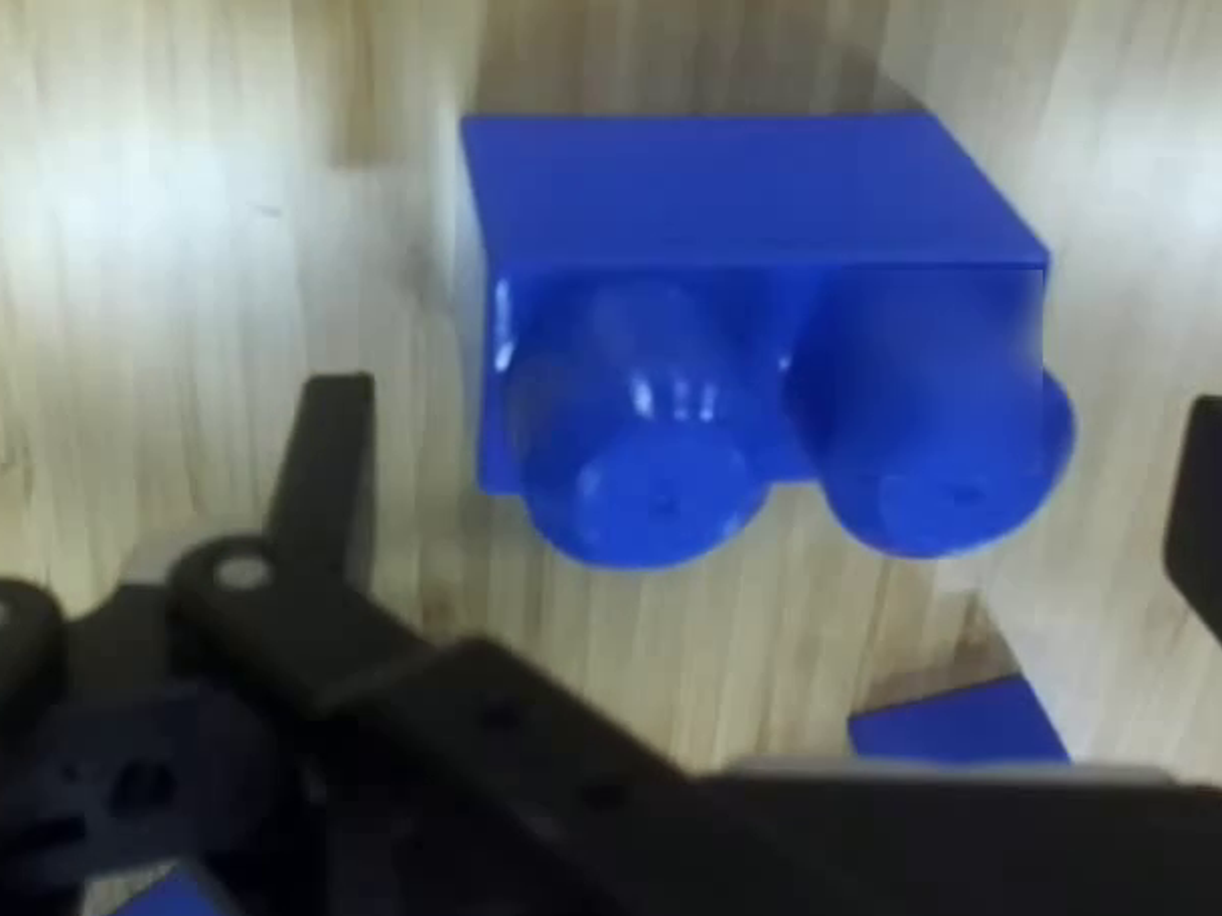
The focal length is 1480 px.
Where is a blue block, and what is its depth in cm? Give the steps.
Location: (766, 276)
Edges: (475, 345), (1040, 325)
Span in the image = √((1040 - 475)² + (345 - 325)²) = 565 px
True span ≈ 5.9 cm
Distance from the camera = focal length · true span / span in the image = 1480 · 5.9 / 565 = 15.5 cm
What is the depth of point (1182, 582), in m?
0.159
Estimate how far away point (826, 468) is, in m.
0.150
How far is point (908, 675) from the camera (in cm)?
24.8
